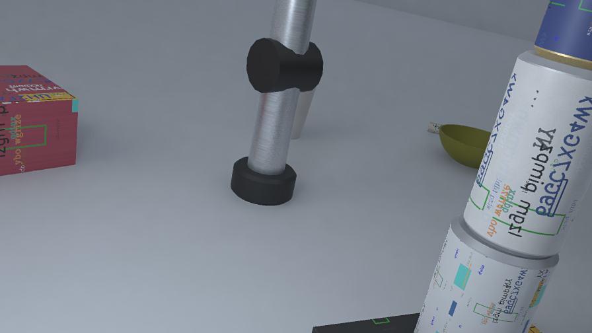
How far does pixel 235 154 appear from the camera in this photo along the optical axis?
788mm

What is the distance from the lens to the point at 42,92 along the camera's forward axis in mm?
623

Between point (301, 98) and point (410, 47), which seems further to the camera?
point (410, 47)

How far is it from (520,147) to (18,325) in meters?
0.369

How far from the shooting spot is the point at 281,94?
0.617 meters

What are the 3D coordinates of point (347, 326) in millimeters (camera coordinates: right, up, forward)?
(41, -126, 428)

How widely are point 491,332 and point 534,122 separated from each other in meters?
0.144

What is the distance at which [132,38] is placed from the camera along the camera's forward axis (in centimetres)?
138.4

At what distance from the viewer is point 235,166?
26.17 inches

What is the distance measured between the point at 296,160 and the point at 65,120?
331 mm

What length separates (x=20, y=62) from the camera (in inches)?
39.56

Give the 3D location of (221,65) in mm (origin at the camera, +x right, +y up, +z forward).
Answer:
(-178, 243, 1304)

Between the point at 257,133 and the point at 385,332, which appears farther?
the point at 257,133

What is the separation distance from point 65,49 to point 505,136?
1052 millimetres

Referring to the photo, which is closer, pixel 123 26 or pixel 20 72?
pixel 20 72

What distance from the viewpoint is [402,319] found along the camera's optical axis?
1.480ft

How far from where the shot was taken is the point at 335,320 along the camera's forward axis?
0.475 meters
